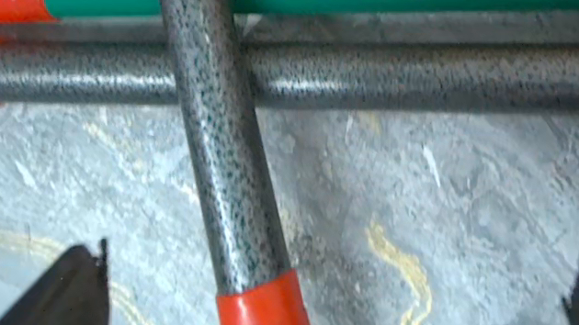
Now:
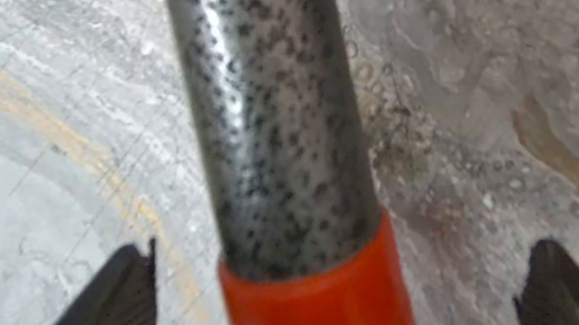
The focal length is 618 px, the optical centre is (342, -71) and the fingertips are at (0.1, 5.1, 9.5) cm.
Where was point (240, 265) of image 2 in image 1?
[229, 285]
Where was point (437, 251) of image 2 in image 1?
out of view
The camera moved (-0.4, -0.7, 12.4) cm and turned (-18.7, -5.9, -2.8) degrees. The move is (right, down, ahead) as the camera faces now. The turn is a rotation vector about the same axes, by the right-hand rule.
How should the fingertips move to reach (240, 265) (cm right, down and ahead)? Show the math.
In image 1: (229, 285)
Lens distortion: small, but non-square pixels can throw off triangulation
Estimated depth ≈ 7.9 cm
Right of the camera ≈ -1.3 cm
Down from the camera ≈ 4.0 cm
From the fingertips = (right, down, depth) - fingertips = (-1.3, 4.0, 7.9) - (0.1, 5.1, 9.5) = (-1.4, -1.1, -1.6) cm
Is that point where the fingertips would close? maybe
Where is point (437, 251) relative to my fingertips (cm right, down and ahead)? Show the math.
In image 1: out of view, so can't triangulate
Estimated depth ≈ 12.9 cm
Right of the camera ≈ 2.0 cm
Down from the camera ≈ 6.3 cm
From the fingertips = (right, down, depth) - fingertips = (2.0, 6.3, 12.9) - (0.1, 5.1, 9.5) = (1.9, 1.2, 3.4) cm
Is that point where the fingertips would close? no
